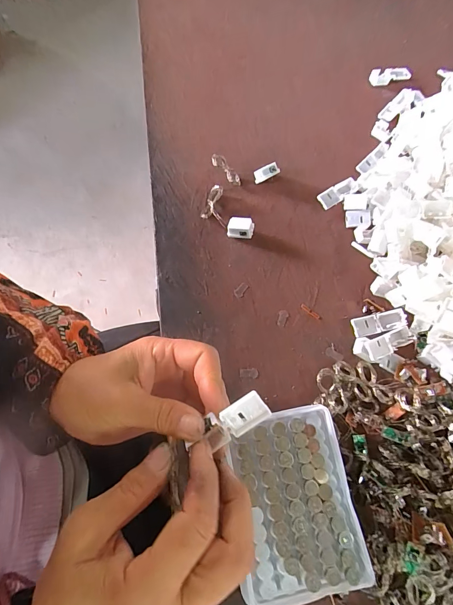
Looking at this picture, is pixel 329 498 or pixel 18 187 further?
pixel 18 187

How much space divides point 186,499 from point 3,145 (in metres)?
1.675

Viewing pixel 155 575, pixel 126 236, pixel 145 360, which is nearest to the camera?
pixel 155 575

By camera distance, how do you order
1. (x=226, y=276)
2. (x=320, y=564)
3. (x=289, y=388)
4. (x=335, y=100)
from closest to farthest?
1. (x=320, y=564)
2. (x=289, y=388)
3. (x=226, y=276)
4. (x=335, y=100)

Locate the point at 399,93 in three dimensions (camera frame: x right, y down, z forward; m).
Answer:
(0.240, -0.289, 0.462)

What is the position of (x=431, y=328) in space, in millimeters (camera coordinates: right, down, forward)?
(204, 25, 333)

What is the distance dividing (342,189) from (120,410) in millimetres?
352

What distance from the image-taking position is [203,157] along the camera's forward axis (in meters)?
0.428

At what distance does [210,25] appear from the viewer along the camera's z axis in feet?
1.754

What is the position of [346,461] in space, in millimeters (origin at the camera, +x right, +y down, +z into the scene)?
(105, 139, 294)

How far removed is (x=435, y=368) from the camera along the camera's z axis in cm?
33.9

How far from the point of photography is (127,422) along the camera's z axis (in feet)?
0.675

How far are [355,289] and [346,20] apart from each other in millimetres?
428

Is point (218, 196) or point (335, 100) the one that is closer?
point (218, 196)

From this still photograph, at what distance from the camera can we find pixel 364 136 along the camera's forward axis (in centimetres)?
44.8

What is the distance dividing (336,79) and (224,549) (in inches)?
22.60

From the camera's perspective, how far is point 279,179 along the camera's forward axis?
0.413 m

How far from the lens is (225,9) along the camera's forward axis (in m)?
0.541

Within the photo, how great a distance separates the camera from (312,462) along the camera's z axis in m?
0.270

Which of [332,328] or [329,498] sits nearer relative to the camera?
[329,498]

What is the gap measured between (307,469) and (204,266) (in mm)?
216

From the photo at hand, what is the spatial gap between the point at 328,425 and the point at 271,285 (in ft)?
0.495

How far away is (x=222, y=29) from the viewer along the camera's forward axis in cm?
54.0
